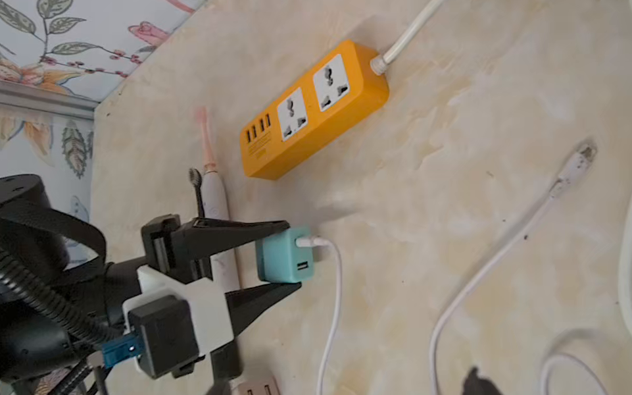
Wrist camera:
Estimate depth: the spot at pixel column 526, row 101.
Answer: 263 mm.
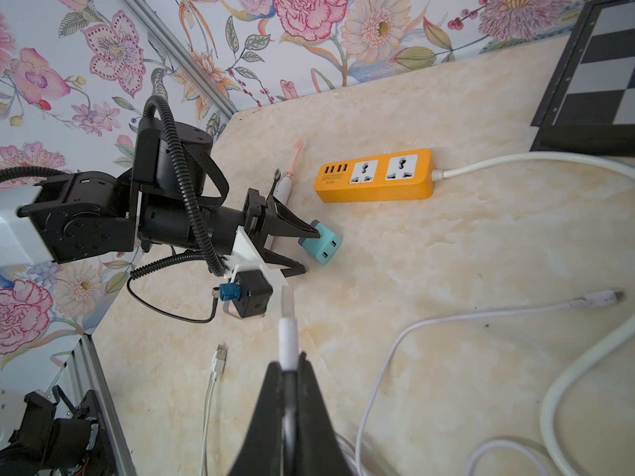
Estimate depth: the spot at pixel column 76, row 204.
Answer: 206 mm.
